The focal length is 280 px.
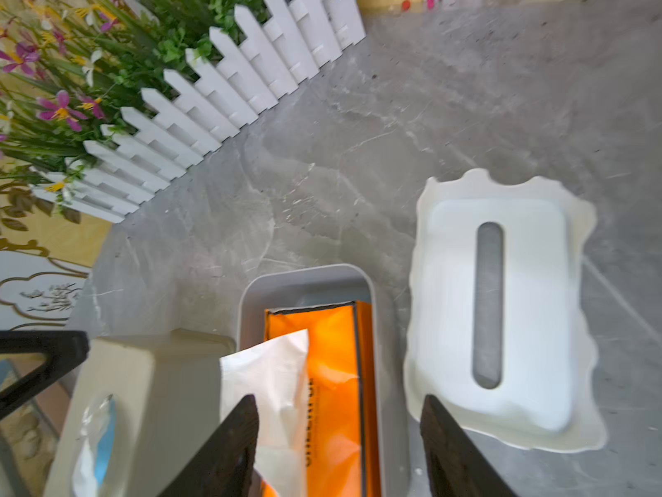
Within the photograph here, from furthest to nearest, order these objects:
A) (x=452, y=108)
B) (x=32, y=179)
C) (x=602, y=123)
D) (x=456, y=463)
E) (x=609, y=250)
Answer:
(x=32, y=179)
(x=452, y=108)
(x=602, y=123)
(x=609, y=250)
(x=456, y=463)

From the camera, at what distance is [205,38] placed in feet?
1.11

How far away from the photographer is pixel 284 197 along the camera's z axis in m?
0.37

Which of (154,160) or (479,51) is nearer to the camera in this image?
(479,51)

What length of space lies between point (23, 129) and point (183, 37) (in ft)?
0.76

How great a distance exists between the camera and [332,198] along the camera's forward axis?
0.34m

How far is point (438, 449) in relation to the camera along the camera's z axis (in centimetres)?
7.9

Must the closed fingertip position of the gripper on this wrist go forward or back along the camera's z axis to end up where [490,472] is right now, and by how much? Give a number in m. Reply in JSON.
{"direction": "back", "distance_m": 0.032}

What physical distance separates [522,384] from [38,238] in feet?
2.26

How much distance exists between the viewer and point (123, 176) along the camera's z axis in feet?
1.47

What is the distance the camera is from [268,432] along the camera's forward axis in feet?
0.55

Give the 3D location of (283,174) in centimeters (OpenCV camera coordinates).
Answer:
(-6.3, -9.3, 37.8)

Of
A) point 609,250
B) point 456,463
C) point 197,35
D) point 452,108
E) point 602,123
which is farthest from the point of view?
point 197,35

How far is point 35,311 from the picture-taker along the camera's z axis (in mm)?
485

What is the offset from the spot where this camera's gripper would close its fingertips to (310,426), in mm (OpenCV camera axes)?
(-16, 67, 103)

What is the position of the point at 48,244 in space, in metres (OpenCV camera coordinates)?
(-0.474, -0.005, 0.476)

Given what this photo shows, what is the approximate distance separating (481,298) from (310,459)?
185 mm

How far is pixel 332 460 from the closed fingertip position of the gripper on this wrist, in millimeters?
125

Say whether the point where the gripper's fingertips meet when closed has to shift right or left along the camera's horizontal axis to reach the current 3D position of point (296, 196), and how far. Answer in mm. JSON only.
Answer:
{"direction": "left", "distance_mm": 45}

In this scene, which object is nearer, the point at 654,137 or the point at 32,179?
the point at 654,137

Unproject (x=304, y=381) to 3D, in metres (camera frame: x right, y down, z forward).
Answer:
(-0.017, 0.083, 0.187)

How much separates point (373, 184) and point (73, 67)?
367mm

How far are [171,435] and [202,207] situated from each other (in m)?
0.28

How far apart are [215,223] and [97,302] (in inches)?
10.03

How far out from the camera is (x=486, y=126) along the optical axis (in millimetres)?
287

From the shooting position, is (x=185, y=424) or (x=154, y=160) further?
(x=154, y=160)

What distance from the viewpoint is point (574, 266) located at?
228 millimetres
